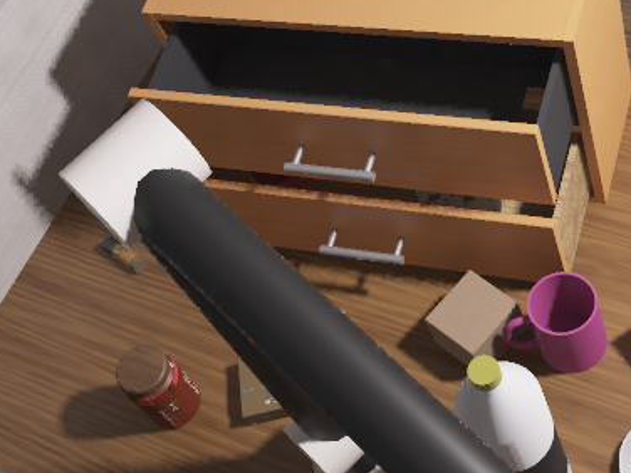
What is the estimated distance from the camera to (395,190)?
165.7 cm

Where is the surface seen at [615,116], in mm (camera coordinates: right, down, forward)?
(371, -149, 1557)

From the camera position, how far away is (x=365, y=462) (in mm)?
1425

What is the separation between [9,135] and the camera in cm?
170.1

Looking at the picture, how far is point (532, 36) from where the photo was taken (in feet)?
4.339

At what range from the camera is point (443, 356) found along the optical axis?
5.029ft

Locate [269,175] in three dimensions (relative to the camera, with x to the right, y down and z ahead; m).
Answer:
(-0.061, -0.081, 1.682)

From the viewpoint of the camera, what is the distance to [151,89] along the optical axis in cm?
146.4

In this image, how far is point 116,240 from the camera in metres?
1.752

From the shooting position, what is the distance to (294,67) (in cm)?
160.3

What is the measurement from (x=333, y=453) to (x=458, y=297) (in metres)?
0.254

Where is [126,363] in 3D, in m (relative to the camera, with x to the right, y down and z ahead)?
(-0.225, 0.151, 1.528)

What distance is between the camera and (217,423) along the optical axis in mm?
1580
